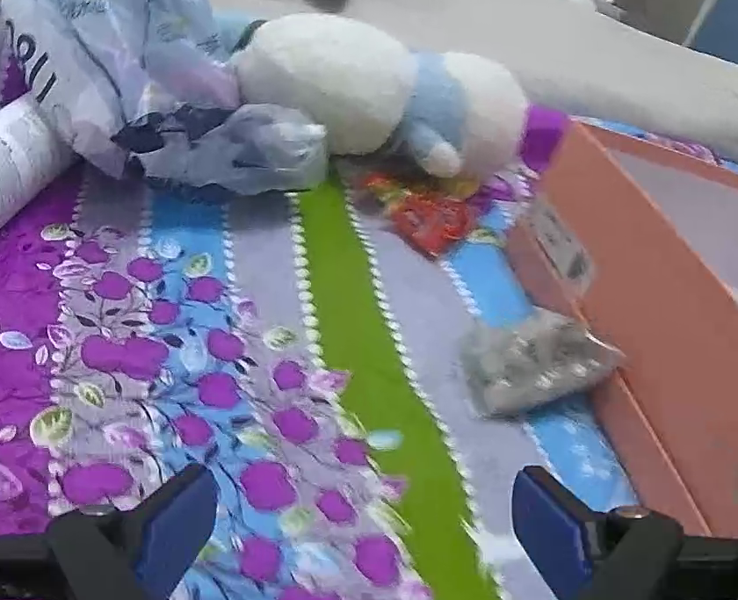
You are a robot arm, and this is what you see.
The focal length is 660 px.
Not the pixel distance, the real one: how far is pixel <653, 532> from pixel <613, 59>, in inches? -> Approximately 36.3 in.
For this image, determine the depth of pixel <384, 509>. (Unit: inches) -> Roughly 11.2 in.
Guess how far pixel <256, 437> is from the lens. (Unit: inches) -> 11.5 in from the camera.
Please tell me the depth of pixel <672, 153> as seen from the camera. (Unit: inches) -> Estimated at 18.2 in.
